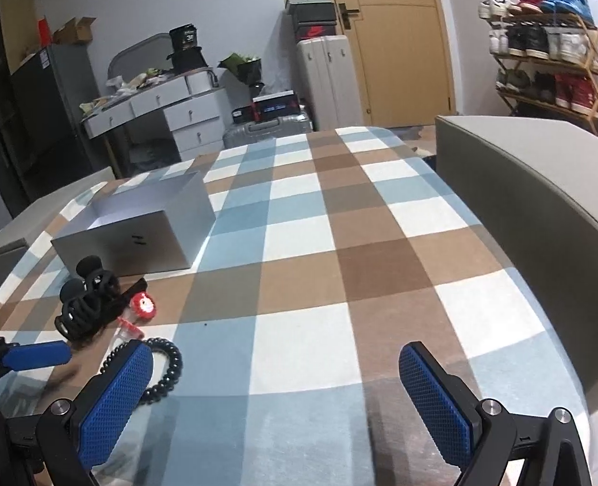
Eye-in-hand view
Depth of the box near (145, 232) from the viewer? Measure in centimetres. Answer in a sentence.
Relative to the camera, the box near (145, 232) sits at a depth of 24.6 centimetres.
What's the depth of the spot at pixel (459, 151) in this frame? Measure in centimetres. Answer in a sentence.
The distance between the lens and the spot at pixel (459, 151) is 36.5 centimetres.
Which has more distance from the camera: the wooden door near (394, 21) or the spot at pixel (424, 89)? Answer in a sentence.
Between the wooden door near (394, 21) and the spot at pixel (424, 89), the one that lies farther from the camera is the spot at pixel (424, 89).
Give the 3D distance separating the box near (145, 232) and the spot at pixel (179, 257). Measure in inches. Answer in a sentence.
A string stretched from the box near (145, 232) to the spot at pixel (179, 257) would measure 1.6 inches.
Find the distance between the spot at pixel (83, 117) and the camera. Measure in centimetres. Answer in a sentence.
The estimated depth of the spot at pixel (83, 117) from the camera is 154.5 centimetres.
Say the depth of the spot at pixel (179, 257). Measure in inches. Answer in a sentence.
In camera coordinates, the spot at pixel (179, 257) has a depth of 10.3 inches.
